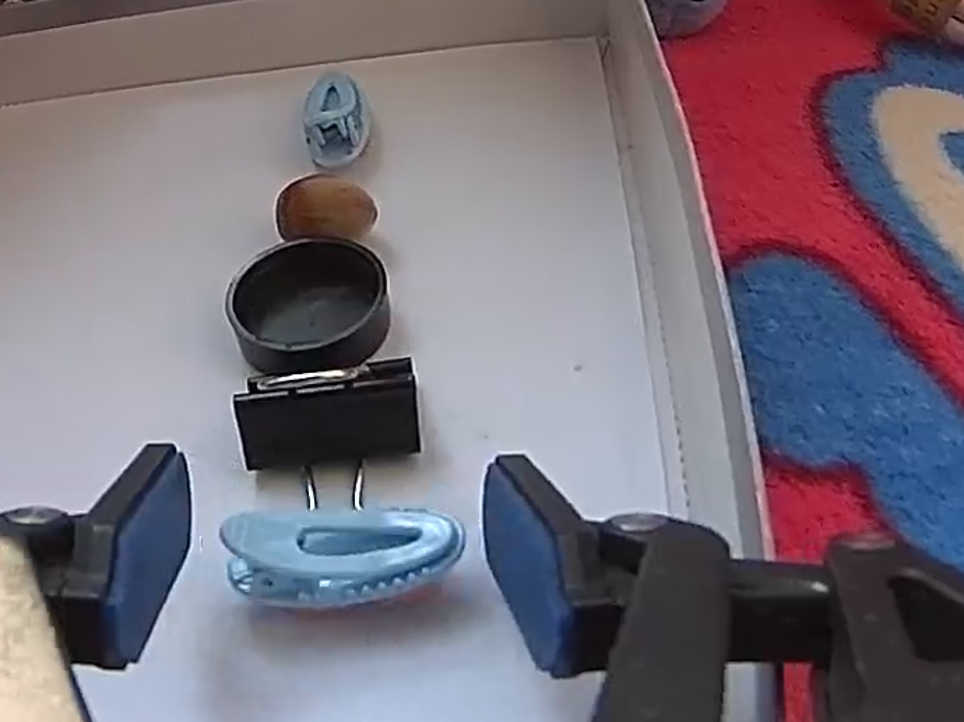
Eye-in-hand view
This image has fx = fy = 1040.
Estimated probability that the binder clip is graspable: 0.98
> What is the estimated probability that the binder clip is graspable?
The estimated probability that the binder clip is graspable is 0.98.
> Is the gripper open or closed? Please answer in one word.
Open
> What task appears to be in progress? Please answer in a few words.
Grasping or arranging small objects in a line
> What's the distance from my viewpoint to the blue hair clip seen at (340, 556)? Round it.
16cm
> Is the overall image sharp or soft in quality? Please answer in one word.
Soft
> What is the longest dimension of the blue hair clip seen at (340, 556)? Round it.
4cm
